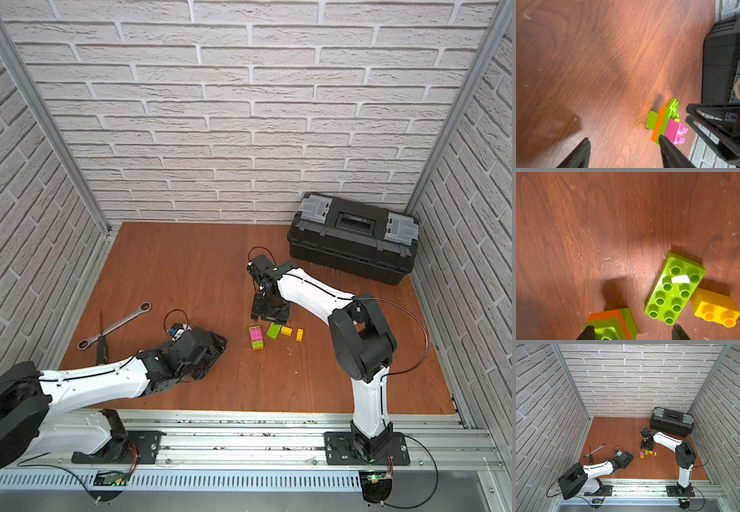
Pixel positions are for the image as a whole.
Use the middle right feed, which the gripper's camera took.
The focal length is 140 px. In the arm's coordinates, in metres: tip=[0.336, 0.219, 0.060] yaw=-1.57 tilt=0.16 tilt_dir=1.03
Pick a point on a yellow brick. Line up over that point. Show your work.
Yellow brick: pixel (715, 307)
Where the gripper would land: (643, 290)
Error right in the picture ≈ 0.061 m
Error up in the picture ≈ 0.004 m
Picture right, in the arm's axes = (cos(yaw), sin(yaw)) = (cos(-1.57), sin(-1.57)) = (0.001, -1.000)
Picture up, in the arm's axes = (-sin(yaw), cos(yaw)) = (1.000, 0.001)
Move = error right × picture right + error up × picture up = 0.061 × (0.001, -1.000) + 0.004 × (1.000, 0.001) = (0.004, -0.061) m
New position = tip + move = (0.336, 0.219) + (0.004, -0.061) = (0.340, 0.158) m
Distance to move = √(0.004² + (-0.061)²) = 0.061 m
Already lined up (within 0.02 m)? 0.061 ≥ 0.02, so no
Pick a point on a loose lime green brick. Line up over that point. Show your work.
Loose lime green brick: pixel (675, 288)
Where the gripper would land: (643, 290)
Error right in the picture ≈ 0.029 m
Error up in the picture ≈ 0.014 m
Picture right, in the arm's axes = (cos(yaw), sin(yaw)) = (cos(-1.57), sin(-1.57)) = (0.001, -1.000)
Picture up, in the arm's axes = (-sin(yaw), cos(yaw)) = (1.000, 0.001)
Move = error right × picture right + error up × picture up = 0.029 × (0.001, -1.000) + 0.014 × (1.000, 0.001) = (0.014, -0.029) m
New position = tip + move = (0.336, 0.219) + (0.014, -0.029) = (0.350, 0.190) m
Distance to move = √(0.014² + (-0.029)²) = 0.032 m
Already lined up (within 0.02 m)? 0.032 ≥ 0.02, so no
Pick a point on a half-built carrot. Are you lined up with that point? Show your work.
Half-built carrot: pixel (612, 322)
Where the gripper would land: (643, 290)
Error right in the picture ≈ -0.023 m
Error up in the picture ≈ -0.012 m
Picture right, in the arm's axes = (cos(yaw), sin(yaw)) = (cos(-1.57), sin(-1.57)) = (0.001, -1.000)
Picture up, in the arm's axes = (-sin(yaw), cos(yaw)) = (1.000, 0.001)
Move = error right × picture right + error up × picture up = -0.023 × (0.001, -1.000) + (-0.012) × (1.000, 0.001) = (-0.012, 0.023) m
New position = tip + move = (0.336, 0.219) + (-0.012, 0.023) = (0.324, 0.242) m
Distance to move = √((-0.012)² + 0.023²) = 0.026 m
Lined up (within 0.02 m)? 0.026 ≥ 0.02, so no
